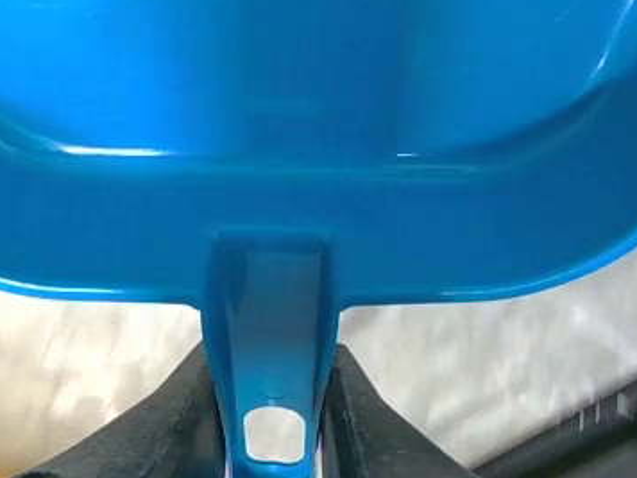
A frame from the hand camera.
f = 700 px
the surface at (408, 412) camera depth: 21.0 cm
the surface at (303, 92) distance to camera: 11.2 cm
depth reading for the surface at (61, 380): 19.7 cm
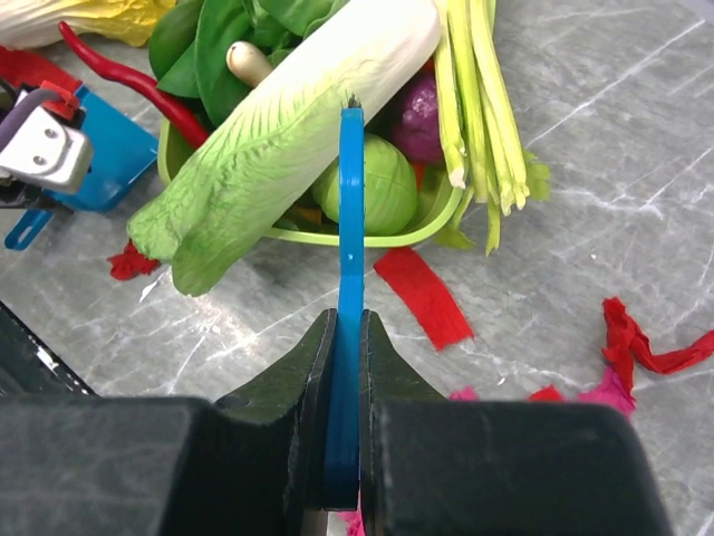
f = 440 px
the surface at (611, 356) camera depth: 40.0 cm
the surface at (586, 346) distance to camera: 42.5 cm
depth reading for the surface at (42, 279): 47.5 cm
